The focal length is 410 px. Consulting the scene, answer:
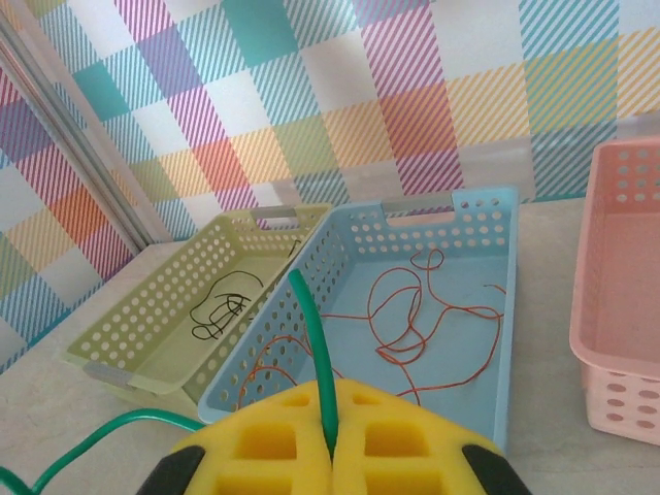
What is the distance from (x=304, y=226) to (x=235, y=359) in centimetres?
25.1

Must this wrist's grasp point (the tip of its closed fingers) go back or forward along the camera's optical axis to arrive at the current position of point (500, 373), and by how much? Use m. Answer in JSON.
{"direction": "forward", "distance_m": 0.141}

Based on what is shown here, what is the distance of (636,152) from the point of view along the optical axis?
39.0 cm

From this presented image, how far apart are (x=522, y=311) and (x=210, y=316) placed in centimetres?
37.4

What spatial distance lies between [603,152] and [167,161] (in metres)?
0.667

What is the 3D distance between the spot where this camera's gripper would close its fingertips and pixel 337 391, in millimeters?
11

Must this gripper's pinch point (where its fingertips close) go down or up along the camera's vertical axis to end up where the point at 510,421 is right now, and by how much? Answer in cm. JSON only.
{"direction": "down", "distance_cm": 9.0}

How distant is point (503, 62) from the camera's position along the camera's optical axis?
0.459 meters

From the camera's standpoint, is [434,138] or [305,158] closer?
[434,138]

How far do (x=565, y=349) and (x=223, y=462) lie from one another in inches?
13.50

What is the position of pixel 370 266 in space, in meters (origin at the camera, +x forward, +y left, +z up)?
(0.504, -0.057, -0.022)

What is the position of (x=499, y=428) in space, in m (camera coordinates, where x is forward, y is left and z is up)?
(0.207, -0.090, -0.093)

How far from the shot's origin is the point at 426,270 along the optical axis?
459mm

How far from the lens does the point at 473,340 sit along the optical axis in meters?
0.358

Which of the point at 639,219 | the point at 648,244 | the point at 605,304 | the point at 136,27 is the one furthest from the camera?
the point at 136,27

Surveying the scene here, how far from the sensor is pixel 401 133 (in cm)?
55.3

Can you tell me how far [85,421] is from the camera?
1.486ft

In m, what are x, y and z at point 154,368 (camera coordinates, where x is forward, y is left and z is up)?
(0.487, 0.206, -0.145)

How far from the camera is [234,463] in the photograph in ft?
0.198

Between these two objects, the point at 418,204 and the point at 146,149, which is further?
the point at 146,149

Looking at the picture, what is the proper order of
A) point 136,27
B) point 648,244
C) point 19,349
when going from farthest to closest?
1. point 19,349
2. point 136,27
3. point 648,244

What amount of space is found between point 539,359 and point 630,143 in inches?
9.33

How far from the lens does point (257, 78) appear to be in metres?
0.583

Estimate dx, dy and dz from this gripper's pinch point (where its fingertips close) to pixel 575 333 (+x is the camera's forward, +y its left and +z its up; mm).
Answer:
(146, -147, -15)

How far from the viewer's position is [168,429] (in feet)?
1.312

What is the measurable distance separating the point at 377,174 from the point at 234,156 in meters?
0.248

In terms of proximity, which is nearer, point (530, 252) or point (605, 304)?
point (605, 304)
